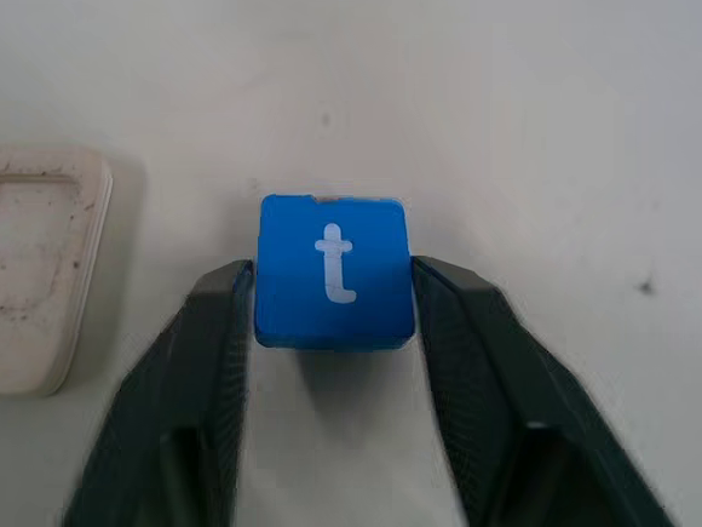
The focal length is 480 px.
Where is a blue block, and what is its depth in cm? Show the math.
Location: (335, 270)
Edges: (258, 270), (410, 277)
Size in pixels = √((410 − 258)² + (277 − 270)²) = 152 px
Actual size ≈ 3.2 cm
Depth = focal length × actual size / size in pixels = 480 × 3.2 / 152 = 10.1 cm
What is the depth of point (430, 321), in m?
0.09
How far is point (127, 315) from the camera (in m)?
0.11
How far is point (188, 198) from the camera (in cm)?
12.5
